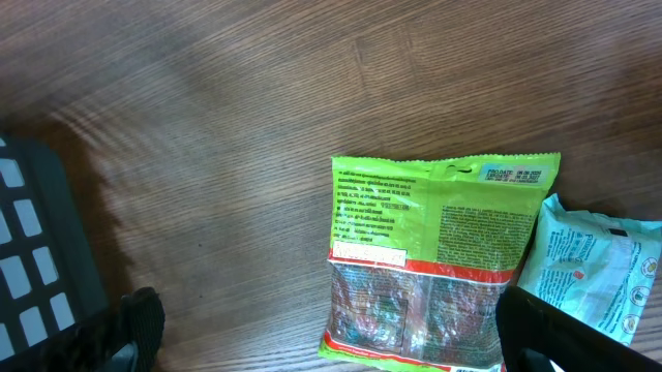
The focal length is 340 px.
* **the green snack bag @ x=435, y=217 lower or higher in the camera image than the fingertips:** Higher.
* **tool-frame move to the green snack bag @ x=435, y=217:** 7 cm to the right, 4 cm down, 12 cm forward.
